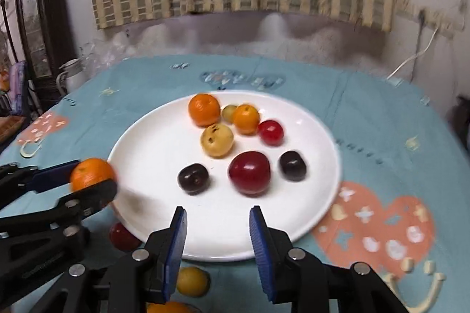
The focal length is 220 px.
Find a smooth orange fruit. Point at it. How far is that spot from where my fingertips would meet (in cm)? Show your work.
Where the fingertips would meet: at (221, 218), depth ≈ 12.9 cm
Smooth orange fruit: at (203, 106), depth ≈ 29.3 cm
Forward = object depth − fingertip depth = 29.3 − 12.9 = 16.4 cm
Right of the fingertips ≈ -2.3 cm
Down from the fingertips ≈ -10.5 cm
Total distance = √(forward² + right² + down²) = √(16.4² + (-2.3)² + (-10.5)²) = 19.6 cm
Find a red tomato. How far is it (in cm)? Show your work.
Pixel: (269, 130)
Edges: (257, 132), (283, 132)
Size in pixels = 283 − 257 = 26 px
Real size ≈ 3.2 cm
Distance from the camera = focal length × real size ÷ size in pixels = 220 × 3.2 ÷ 26 = 27.1 cm
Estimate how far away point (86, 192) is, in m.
0.129
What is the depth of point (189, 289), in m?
0.141
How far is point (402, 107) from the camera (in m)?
0.309
